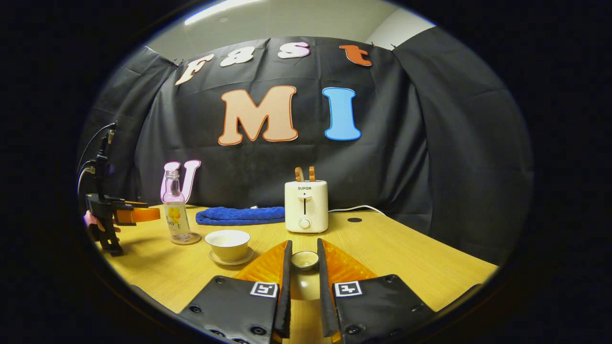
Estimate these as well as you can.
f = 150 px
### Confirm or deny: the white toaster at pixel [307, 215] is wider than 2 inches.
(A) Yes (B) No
(A)

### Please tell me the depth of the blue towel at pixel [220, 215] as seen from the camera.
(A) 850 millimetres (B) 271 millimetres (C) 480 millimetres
(C)

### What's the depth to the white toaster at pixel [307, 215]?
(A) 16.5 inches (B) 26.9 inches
(A)

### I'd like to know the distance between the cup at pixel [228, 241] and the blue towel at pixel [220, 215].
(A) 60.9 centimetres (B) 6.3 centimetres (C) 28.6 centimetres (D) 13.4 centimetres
(C)

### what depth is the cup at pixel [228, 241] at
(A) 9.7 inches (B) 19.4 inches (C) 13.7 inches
(A)

